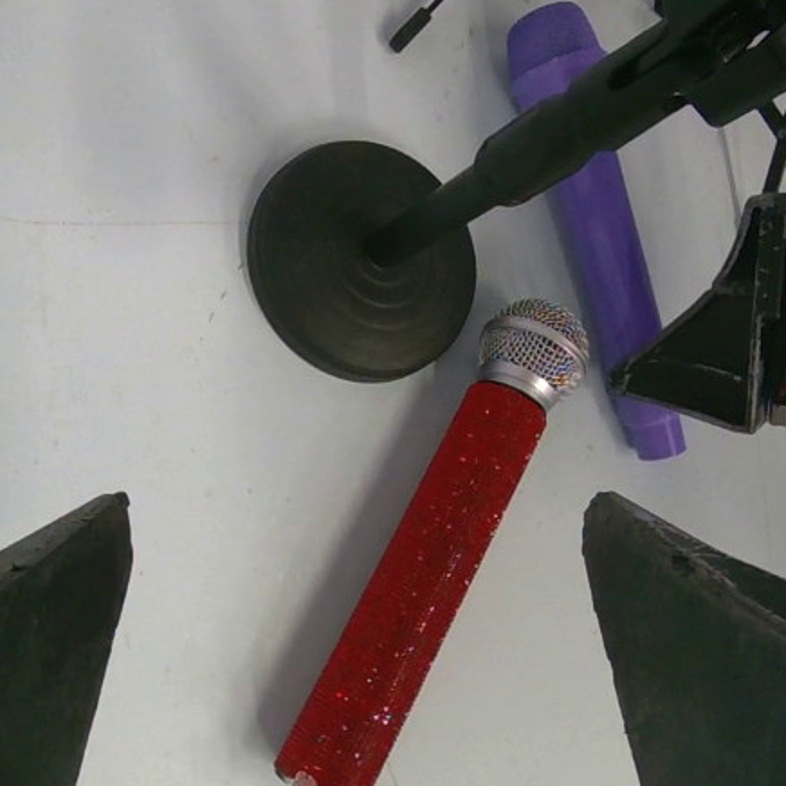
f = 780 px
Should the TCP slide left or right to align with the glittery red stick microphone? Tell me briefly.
Looks like right.
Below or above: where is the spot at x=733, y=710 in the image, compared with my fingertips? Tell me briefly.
In the image, the spot at x=733, y=710 is below the fingertips.
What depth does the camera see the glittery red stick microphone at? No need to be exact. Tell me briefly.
About 0.32 m from the camera.
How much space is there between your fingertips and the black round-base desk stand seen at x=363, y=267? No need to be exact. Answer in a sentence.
It measures 0.20 m.
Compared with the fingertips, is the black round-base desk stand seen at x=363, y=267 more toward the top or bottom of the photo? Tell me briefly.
The black round-base desk stand seen at x=363, y=267 is closer to the top edge than the fingertips.
